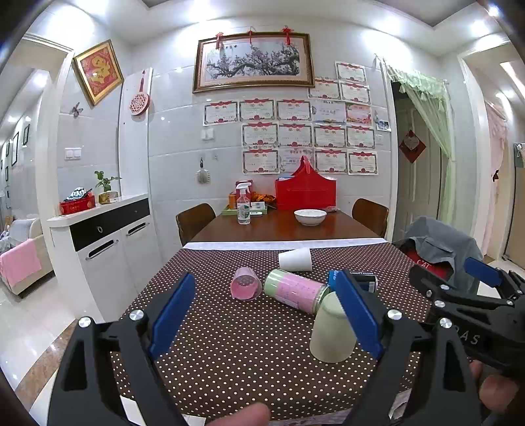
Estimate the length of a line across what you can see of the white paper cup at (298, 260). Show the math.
Real span ≈ 8.7 cm
Edges: (279, 262), (311, 259)
Span in pixels = √((311 - 279)² + (262 - 259)²) = 32 px
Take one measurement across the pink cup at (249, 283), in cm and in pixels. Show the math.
Real span ≈ 6.8 cm
Edges: (231, 283), (261, 283)
Span in pixels = 261 - 231 = 30 px
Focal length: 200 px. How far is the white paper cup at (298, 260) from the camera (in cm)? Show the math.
Depth = focal length · real span / span in pixels = 200 · 8.7 / 32 = 54.4 cm
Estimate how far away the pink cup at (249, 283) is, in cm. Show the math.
Depth = focal length · real span / span in pixels = 200 · 6.8 / 30 = 45.3 cm
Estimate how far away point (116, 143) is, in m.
1.421
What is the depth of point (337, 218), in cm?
112.9
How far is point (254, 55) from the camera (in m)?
1.260
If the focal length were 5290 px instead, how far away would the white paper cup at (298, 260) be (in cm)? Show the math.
Depth = focal length · real span / span in pixels = 5290 · 8.7 / 32 = 1438.2 cm
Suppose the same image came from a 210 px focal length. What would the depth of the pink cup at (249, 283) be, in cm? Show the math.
Depth = focal length · real span / span in pixels = 210 · 6.8 / 30 = 47.6 cm
